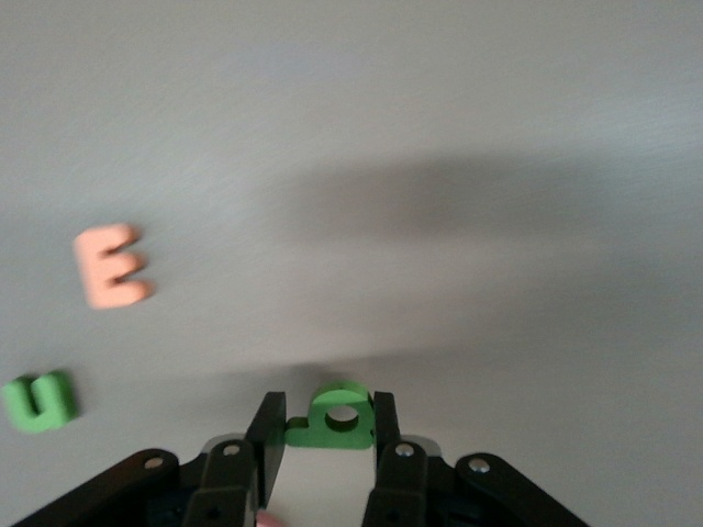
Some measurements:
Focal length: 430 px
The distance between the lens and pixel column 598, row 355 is 17.7 cm.
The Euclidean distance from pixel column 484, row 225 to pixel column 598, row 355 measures 7.4 cm.
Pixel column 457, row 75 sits 15.9 cm from the camera.
